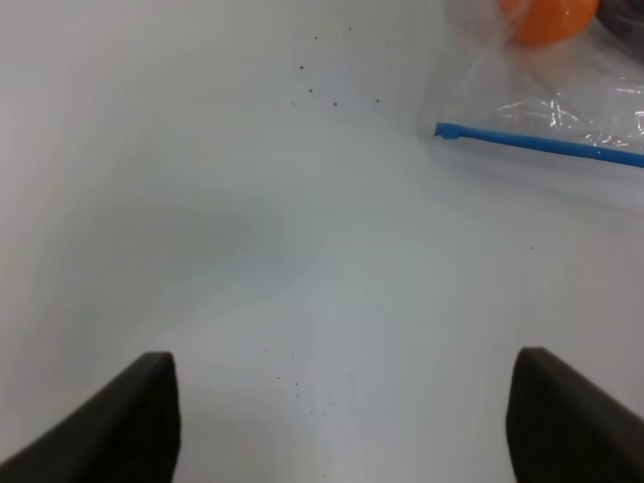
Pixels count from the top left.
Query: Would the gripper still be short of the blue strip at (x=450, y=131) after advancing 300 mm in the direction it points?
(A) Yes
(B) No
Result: (A)
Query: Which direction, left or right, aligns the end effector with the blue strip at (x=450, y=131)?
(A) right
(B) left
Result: (A)
